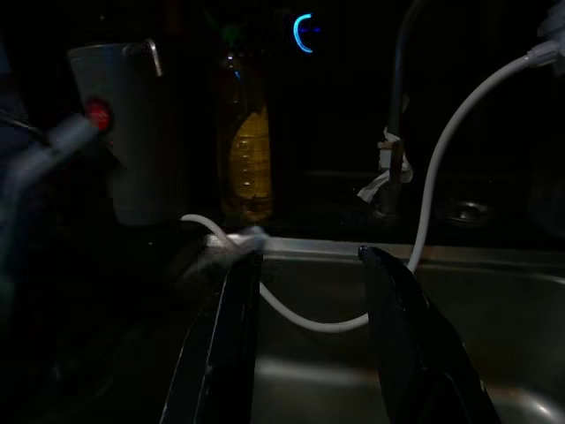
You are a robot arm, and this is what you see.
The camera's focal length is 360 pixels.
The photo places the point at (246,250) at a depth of 18.9 inches.
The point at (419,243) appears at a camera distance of 16.5 inches.
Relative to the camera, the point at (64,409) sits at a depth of 10.3 inches.
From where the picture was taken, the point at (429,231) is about 17.6 inches away.
